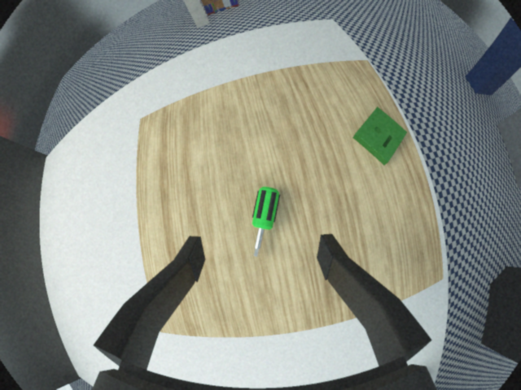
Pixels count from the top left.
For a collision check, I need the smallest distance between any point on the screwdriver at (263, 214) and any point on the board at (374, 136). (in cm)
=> 12.8
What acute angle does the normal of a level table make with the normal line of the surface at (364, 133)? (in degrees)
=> 1
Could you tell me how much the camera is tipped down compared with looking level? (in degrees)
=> 76
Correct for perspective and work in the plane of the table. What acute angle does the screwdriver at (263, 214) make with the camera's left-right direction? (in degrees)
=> 78
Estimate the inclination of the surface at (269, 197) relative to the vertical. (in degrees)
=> 82
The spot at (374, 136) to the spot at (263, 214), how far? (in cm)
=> 17.8
